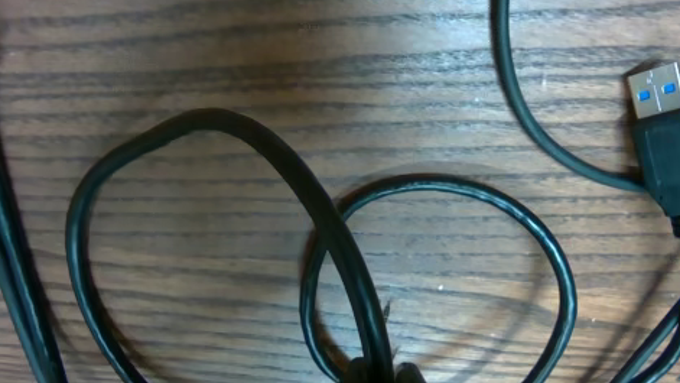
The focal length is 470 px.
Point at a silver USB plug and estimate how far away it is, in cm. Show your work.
Position in the image: (657, 88)
Edge pixels: (651, 69), (662, 111)
Size in the image = sqrt((662 - 651)^2 + (111 - 69)^2) = 43 px
Real size: about 1.2 cm
Distance = focal length * real size / size in the image = 470 * 1.2 / 43 = 13.1 cm
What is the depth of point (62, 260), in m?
0.136
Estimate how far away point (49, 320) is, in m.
0.142
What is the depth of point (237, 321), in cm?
14.8
